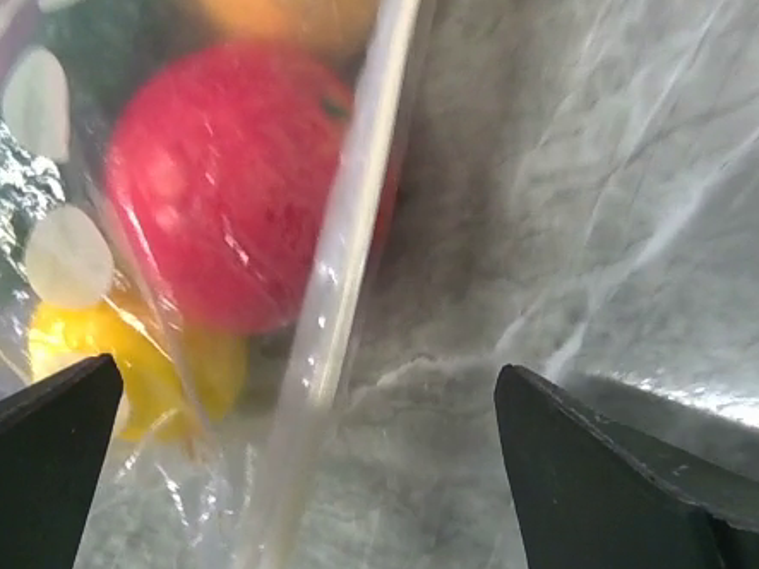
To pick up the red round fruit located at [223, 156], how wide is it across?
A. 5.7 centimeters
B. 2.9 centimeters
A
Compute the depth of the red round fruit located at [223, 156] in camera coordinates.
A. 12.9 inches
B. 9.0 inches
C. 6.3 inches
C
